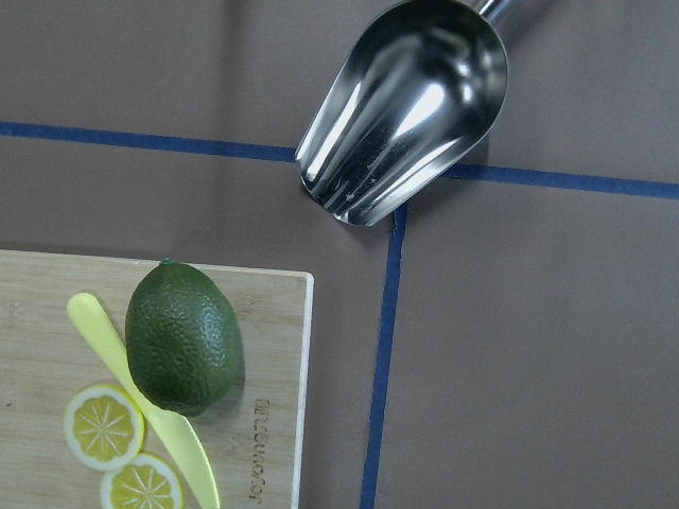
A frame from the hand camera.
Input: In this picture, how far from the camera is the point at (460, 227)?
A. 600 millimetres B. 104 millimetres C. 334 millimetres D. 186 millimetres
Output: C
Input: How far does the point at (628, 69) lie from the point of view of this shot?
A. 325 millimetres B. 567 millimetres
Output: A
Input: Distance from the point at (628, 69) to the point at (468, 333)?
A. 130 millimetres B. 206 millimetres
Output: B
